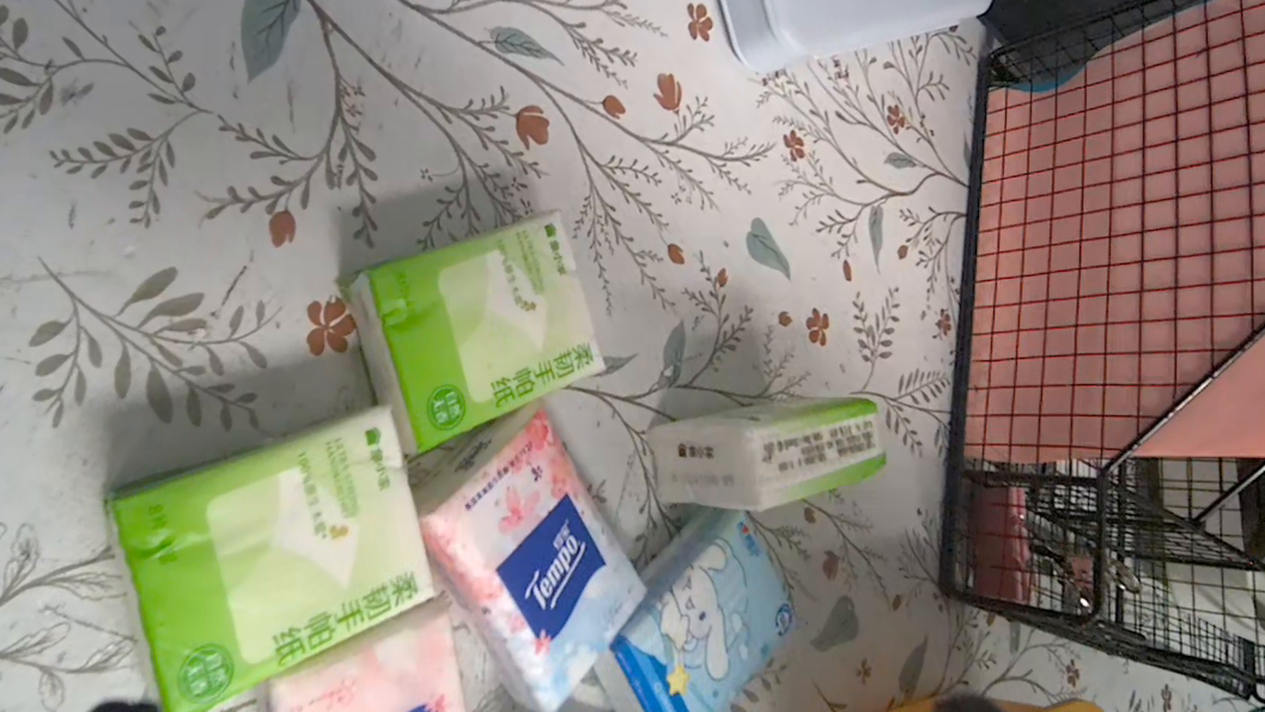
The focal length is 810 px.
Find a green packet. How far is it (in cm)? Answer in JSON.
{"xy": [272, 546], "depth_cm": 20.2}
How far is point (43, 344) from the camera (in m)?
0.206
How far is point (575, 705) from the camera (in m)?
0.281
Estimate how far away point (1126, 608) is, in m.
0.501
